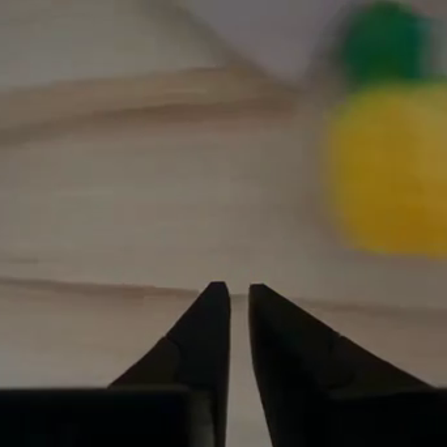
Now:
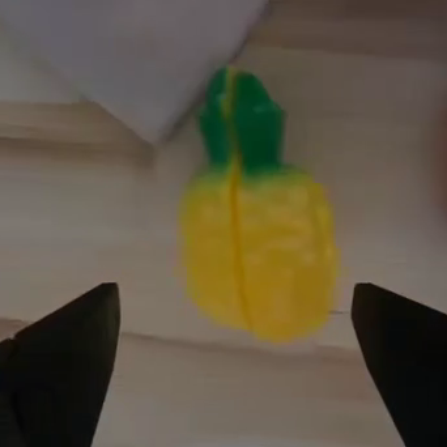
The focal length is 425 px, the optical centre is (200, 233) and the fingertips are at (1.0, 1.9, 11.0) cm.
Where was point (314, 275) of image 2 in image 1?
out of view
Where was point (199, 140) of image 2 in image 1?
[340, 72]
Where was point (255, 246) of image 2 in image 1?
[429, 159]
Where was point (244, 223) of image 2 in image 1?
[412, 134]
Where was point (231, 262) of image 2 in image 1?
[403, 179]
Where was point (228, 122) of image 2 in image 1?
[377, 38]
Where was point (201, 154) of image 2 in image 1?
[345, 83]
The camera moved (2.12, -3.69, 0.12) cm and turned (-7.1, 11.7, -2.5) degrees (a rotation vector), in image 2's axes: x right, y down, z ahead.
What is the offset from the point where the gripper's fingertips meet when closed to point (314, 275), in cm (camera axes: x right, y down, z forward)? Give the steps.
Match in image 1: out of view, so can't triangulate
Depth ~ 11.4 cm
Right of the camera = (x - centre x) * depth / focal length = (314 - 200) * 11.4 / 425 = 3.1 cm
Down from the camera = (y - centre y) * depth / focal length = (275 - 233) * 11.4 / 425 = 1.1 cm
Offset = (right, down, depth) - fingertips = (3.1, 1.1, 11.4) - (1.0, 1.9, 11.0) = (2.1, -0.8, 0.4) cm
Is that point where the fingertips would close? maybe
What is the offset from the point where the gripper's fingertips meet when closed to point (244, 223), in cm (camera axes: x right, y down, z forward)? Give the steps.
Match in image 1: (412, 134)
Lens distortion: small
Corrected for the turn = (412, 134) rotated by (7.1, -11.7, 2.5) degrees = (322, 94)
Parallax in y = 94 - 223 = -129 px
Pixels from centre = 94 - 233 = -139 px
Depth = (focal length * move down - pixels from centre * move ahead) / parallax = (425 * (-3.69) - (-139) * 0.12) / (-129) = (-1568.25 - (-16.68)) / (-129) = -1551.57 / (-129) = 12.0 cm
Right of the camera = (x - centre x) * depth / focal length = (244 - 200) * 12.0 / 425 = 1.2 cm
Down from the camera = (y - centre y) * depth / focal length = (223 - 233) * 12.0 / 425 = -0.3 cm
Offset = (right, down, depth) - fingertips = (1.2, -0.3, 12.0) - (1.0, 1.9, 11.0) = (0.2, -2.2, 1.0) cm
Is that point where the fingertips would close? no
